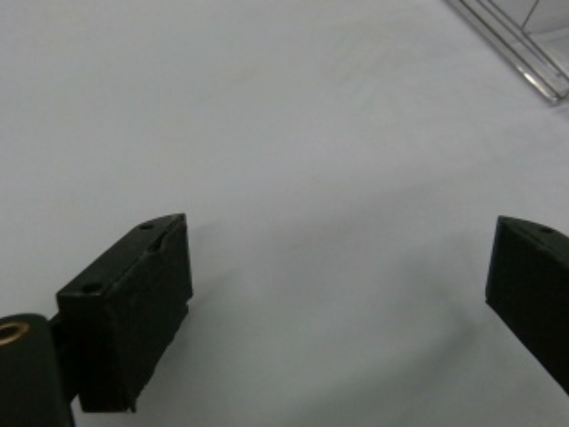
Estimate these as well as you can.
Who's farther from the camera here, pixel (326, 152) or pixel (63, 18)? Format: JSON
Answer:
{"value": "pixel (63, 18)"}
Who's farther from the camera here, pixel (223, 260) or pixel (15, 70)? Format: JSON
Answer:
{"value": "pixel (15, 70)"}
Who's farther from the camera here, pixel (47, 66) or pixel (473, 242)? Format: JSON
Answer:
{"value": "pixel (47, 66)"}
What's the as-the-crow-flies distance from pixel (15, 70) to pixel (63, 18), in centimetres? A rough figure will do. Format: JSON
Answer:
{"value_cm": 3}
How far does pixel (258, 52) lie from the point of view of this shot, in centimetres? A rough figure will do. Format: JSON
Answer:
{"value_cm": 16}
